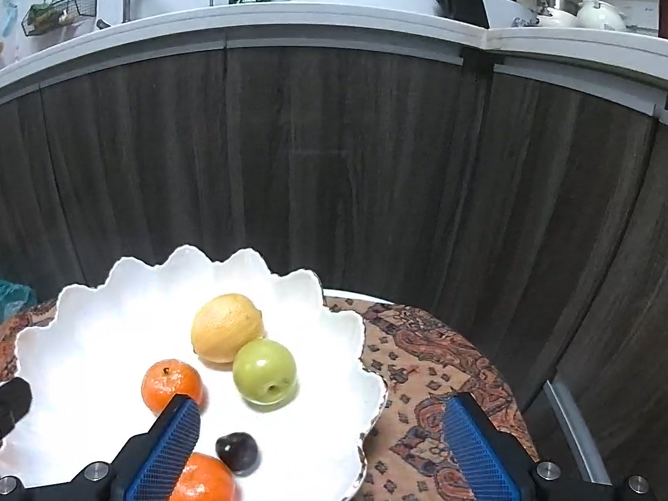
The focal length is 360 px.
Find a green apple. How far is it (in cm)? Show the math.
Pixel: (262, 366)
Edge pixels: (264, 338), (264, 404)
Size in the image = 404 − 338 = 66 px
Real size ≈ 4.8 cm
Distance = focal length × real size ÷ size in the image = 360 × 4.8 ÷ 66 = 26.2 cm
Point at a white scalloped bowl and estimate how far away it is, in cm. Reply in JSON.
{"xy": [85, 364], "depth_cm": 25.6}
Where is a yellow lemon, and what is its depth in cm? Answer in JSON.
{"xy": [227, 321], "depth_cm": 26.5}
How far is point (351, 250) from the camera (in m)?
0.709
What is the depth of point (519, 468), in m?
0.069
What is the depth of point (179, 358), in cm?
29.2
